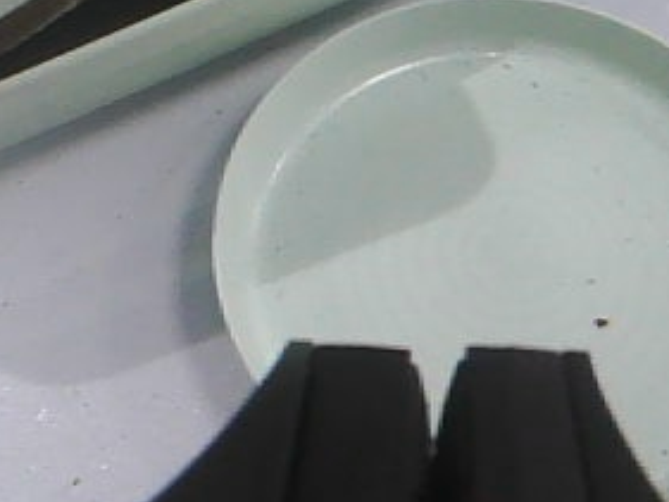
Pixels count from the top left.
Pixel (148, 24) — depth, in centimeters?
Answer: 34.3 cm
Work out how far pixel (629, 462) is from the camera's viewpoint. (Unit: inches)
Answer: 3.8 in
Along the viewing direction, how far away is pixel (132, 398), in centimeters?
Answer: 35.3 cm
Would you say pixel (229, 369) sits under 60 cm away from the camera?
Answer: Yep
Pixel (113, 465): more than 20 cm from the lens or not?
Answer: Yep
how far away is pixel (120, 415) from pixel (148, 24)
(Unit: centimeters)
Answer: 11.3 cm
